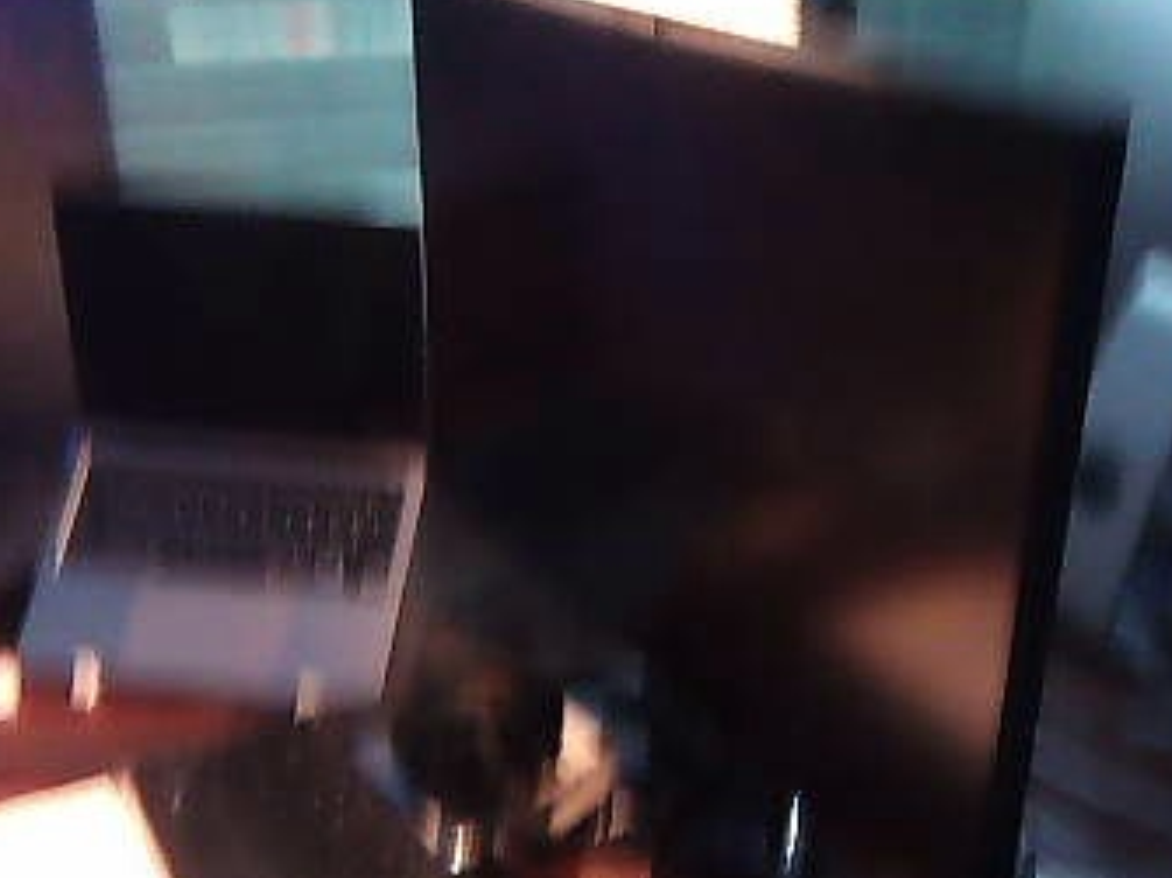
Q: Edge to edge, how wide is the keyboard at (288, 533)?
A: Roughly 9.0 cm
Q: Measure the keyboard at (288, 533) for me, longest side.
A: Roughly 27.4 cm
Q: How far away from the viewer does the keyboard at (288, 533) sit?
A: Roughly 132.5 cm
